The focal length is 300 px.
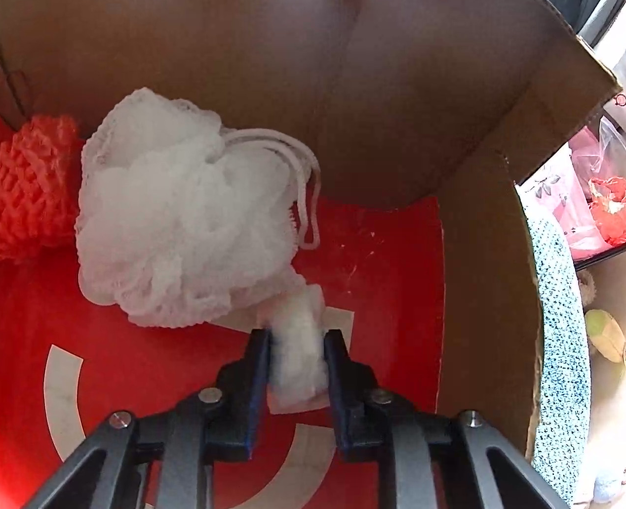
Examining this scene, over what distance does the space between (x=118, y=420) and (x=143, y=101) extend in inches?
3.70

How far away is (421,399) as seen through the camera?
10.7 centimetres

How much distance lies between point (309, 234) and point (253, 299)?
0.183 feet

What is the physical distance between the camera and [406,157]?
130 millimetres

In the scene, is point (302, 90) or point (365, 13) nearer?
point (365, 13)

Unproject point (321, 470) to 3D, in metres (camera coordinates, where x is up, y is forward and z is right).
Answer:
(-0.092, 0.106, 0.005)

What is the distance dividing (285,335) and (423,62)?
0.113 m

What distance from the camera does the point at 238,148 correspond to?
0.088 meters

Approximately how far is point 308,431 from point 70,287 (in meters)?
0.128

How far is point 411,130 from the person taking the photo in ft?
0.378

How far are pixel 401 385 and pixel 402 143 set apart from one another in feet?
0.341

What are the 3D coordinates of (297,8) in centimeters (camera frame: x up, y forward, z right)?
(8.0, 7.5, -0.4)

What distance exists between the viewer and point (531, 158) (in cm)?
8.3

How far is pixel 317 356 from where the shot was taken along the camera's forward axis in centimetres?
10.7

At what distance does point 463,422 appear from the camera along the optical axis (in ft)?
0.207

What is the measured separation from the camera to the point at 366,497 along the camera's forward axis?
102 mm

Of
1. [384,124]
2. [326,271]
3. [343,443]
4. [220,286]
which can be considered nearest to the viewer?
[343,443]

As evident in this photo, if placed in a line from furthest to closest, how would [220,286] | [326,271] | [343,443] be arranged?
[326,271] → [220,286] → [343,443]

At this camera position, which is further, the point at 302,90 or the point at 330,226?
the point at 330,226

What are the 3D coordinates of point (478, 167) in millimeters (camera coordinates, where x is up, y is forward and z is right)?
(38, 113, 71)

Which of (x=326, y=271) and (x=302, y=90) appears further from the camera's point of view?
(x=326, y=271)

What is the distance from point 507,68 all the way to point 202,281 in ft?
0.419

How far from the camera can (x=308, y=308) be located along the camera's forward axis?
11.3 centimetres
